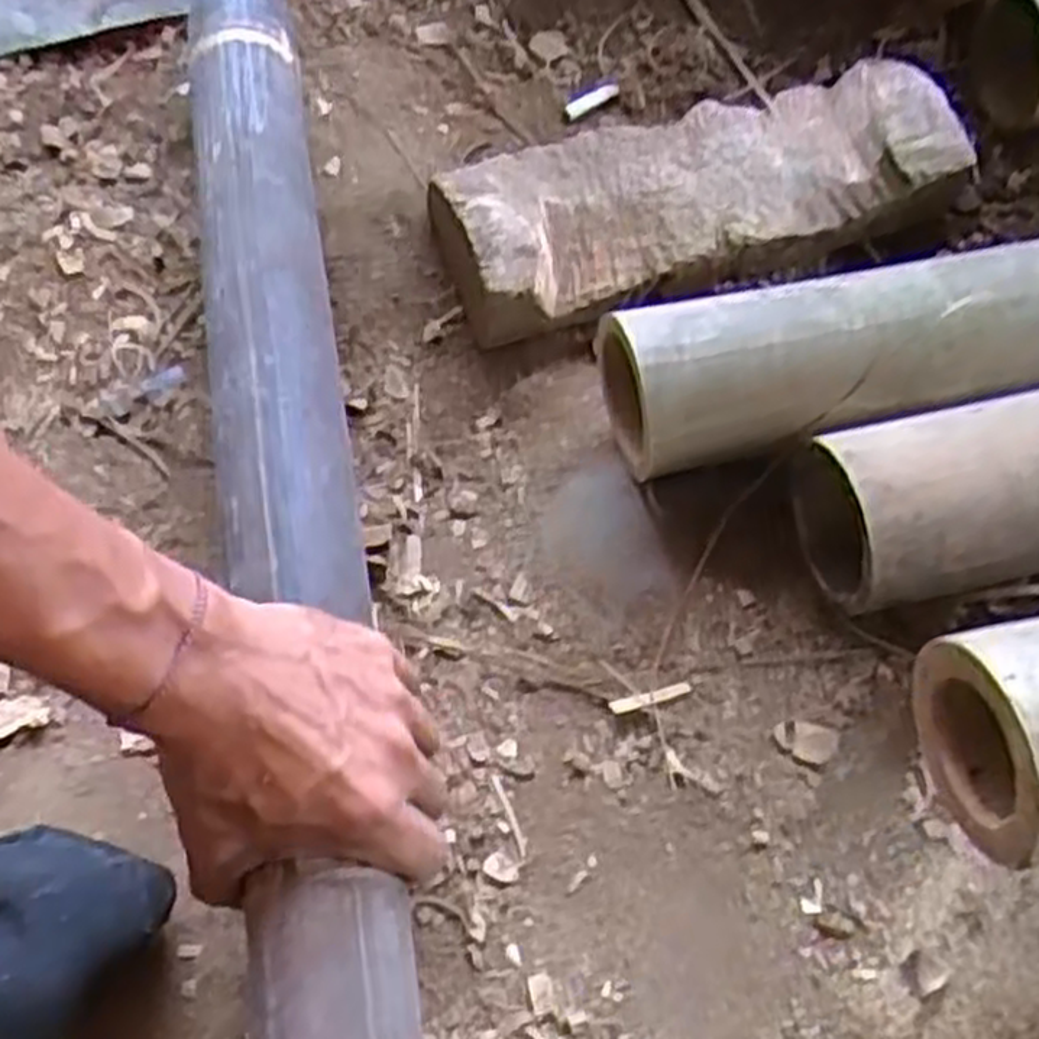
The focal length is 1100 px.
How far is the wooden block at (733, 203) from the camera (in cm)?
62.3
